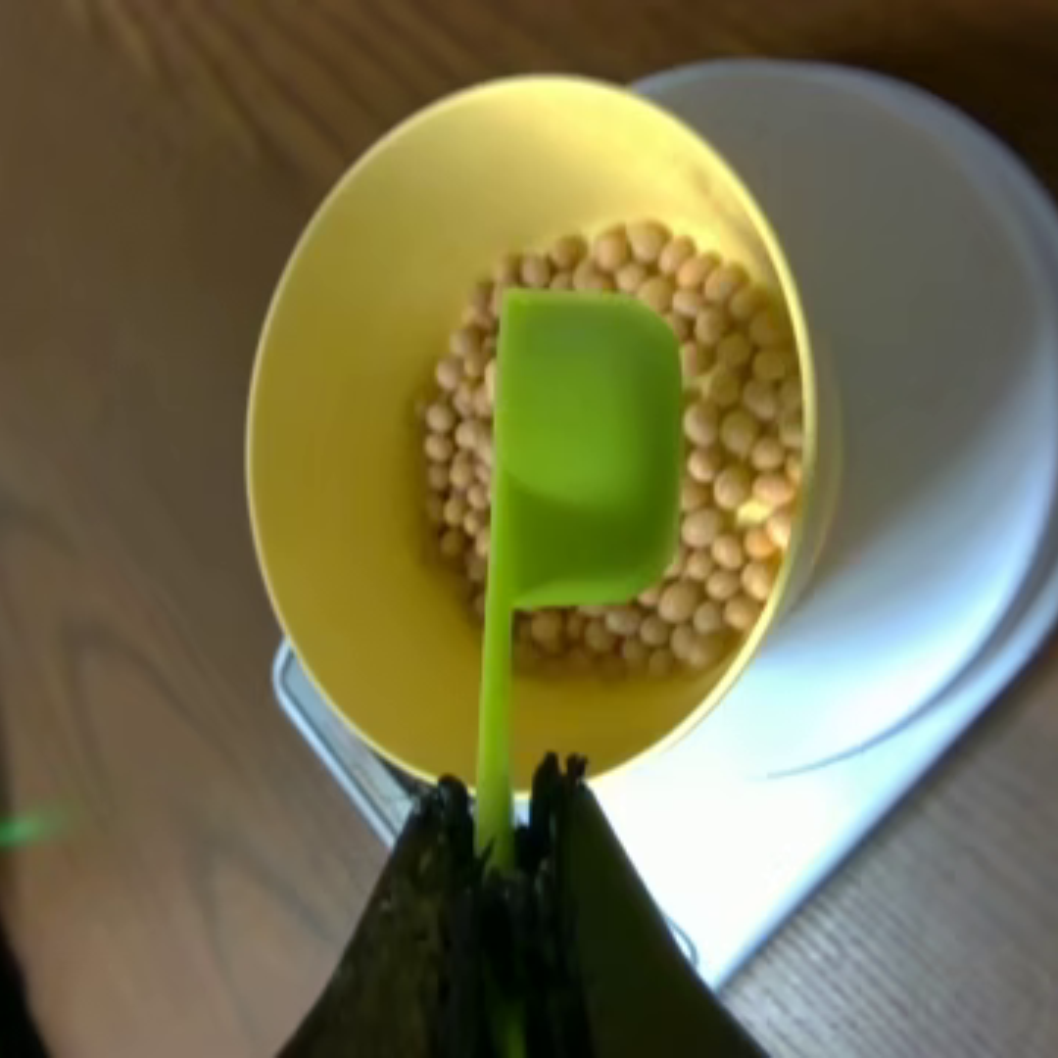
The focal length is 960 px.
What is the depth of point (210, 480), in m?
0.342
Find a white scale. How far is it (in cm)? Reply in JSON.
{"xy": [933, 251], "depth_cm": 15.7}
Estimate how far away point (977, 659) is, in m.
0.160
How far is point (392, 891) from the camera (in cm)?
7.8
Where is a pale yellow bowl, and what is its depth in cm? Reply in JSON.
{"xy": [533, 160], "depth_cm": 17.4}
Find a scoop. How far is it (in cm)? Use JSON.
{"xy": [586, 430], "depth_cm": 11.7}
